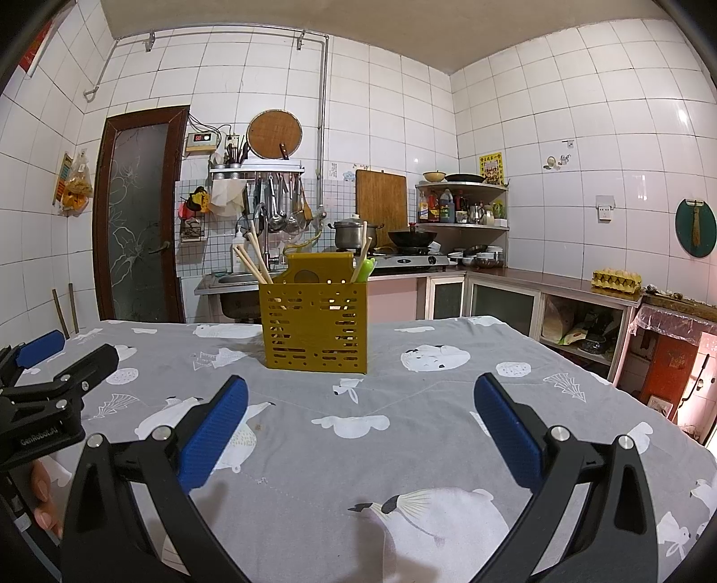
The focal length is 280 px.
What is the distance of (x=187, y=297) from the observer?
146.3 centimetres

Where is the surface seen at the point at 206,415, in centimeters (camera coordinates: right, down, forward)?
(-5.0, 3.9, 7.3)

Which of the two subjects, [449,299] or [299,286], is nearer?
[299,286]

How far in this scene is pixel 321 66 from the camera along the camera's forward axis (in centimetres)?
152.8

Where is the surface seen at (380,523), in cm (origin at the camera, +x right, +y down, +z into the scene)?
(1.4, 15.8, 14.2)

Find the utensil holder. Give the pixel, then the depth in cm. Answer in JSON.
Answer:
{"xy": [314, 323], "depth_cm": 37.2}

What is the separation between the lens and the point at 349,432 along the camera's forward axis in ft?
0.81

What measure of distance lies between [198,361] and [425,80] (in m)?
2.75

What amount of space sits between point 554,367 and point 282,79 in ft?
6.96

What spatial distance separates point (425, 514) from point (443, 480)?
0.04m

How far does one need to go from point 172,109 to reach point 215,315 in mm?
1380

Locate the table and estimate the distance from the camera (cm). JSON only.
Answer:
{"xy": [403, 449], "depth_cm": 22.2}

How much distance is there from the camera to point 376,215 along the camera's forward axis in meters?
1.92

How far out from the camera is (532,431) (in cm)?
6.1

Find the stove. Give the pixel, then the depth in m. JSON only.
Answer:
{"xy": [410, 260], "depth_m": 1.527}

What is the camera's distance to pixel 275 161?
5.000 ft

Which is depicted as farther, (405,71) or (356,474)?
(405,71)

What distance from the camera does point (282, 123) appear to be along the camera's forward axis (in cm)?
150.1

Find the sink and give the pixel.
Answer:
(242, 278)

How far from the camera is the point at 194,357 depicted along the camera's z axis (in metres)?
0.39

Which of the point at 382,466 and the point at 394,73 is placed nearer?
the point at 382,466
